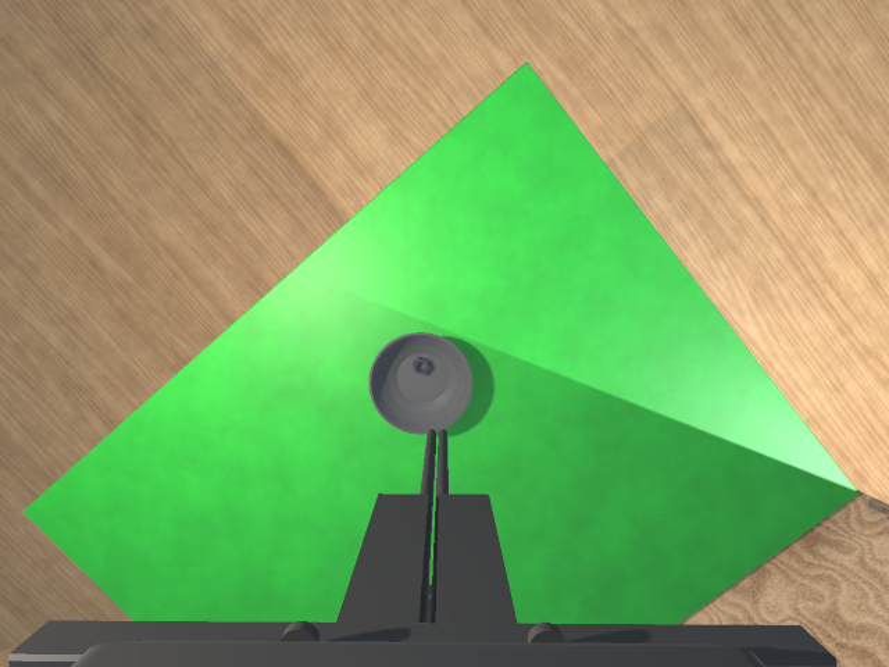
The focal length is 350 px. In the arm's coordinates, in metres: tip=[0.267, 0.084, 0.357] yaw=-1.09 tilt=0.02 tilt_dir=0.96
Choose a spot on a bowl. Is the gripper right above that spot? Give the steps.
Bowl: at (416, 391)
Going straight down, the gripper lands at: (443, 346)
Error right in the picture ≈ -0.035 m
Error up in the picture ≈ -0.062 m
Picture right, in the arm's axes = (cos(yaw), sin(yaw)) = (cos(-1.09), sin(-1.09)) = (0.462, -0.887)
Picture up, in the arm's axes = (-sin(yaw), cos(yaw)) = (0.887, 0.462)
Move = error right × picture right + error up × picture up = -0.035 × (0.462, -0.887) + (-0.062) × (0.887, 0.462) = (-0.071, 0.002) m
New position = tip + move = (0.267, 0.084) + (-0.071, 0.002) = (0.196, 0.086) m
Length of the move = √((-0.071)² + 0.002²) = 0.071 m
Lined up (within 0.02 m)? 0.071 ≥ 0.02, so no
